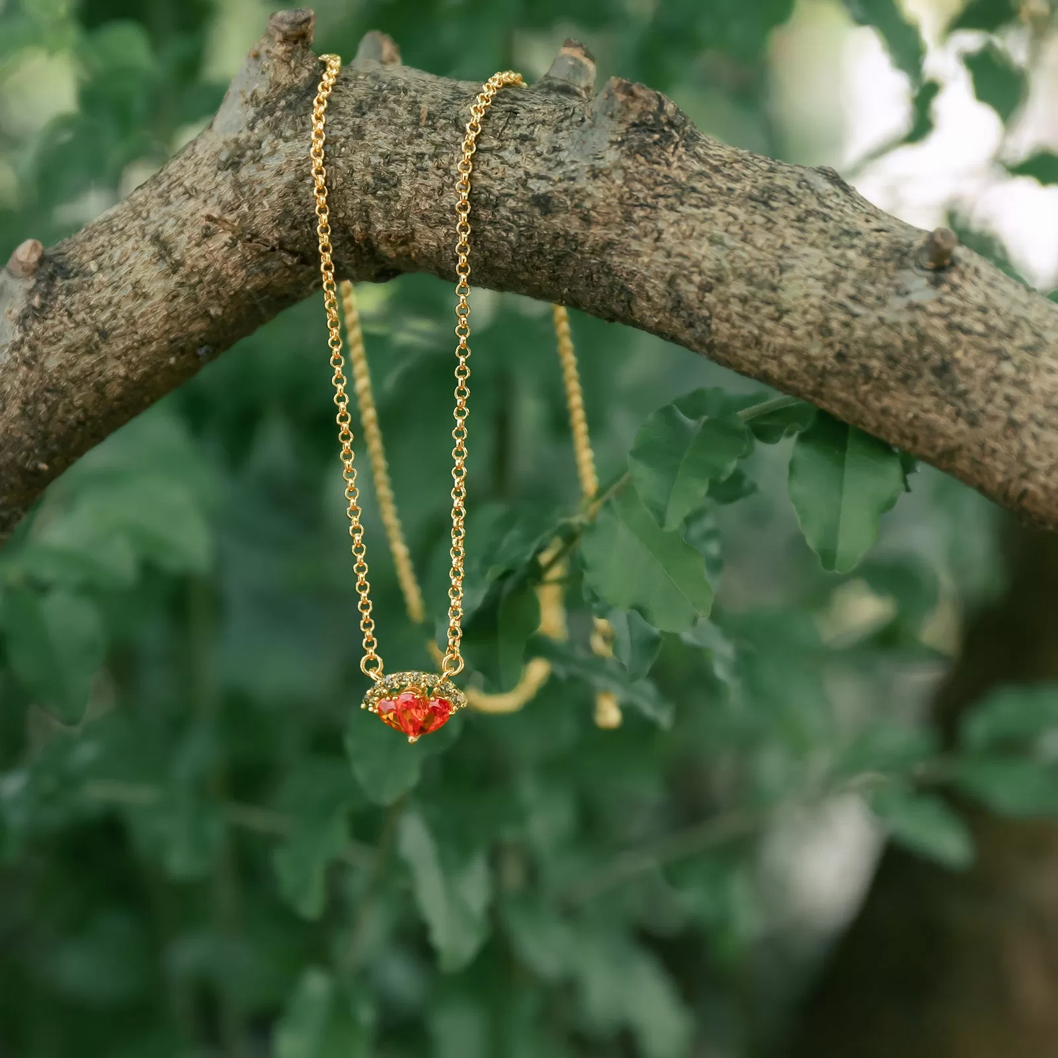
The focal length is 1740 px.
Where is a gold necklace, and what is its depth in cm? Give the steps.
Pixel: (437, 690)
Opposite edges: (331, 55), (463, 706)
Size in pixels = sqrt((463 - 331)**2 + (706 - 55)**2) = 664 px
True size ~ 7.5 cm
Depth = focal length * true size / size in pixels = 1740 * 7.5 / 664 = 19.7 cm
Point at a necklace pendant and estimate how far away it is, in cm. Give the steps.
Pixel: (414, 703)
Opposite edges: (362, 703), (465, 703)
Size in pixels = 465 - 362 = 103 px
True size ~ 1.2 cm
Depth = focal length * true size / size in pixels = 1740 * 1.2 / 103 = 20.3 cm
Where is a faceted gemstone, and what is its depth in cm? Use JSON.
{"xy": [414, 712], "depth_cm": 19.3}
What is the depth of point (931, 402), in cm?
16.5
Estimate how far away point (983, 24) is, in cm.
25.5
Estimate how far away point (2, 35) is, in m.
0.210
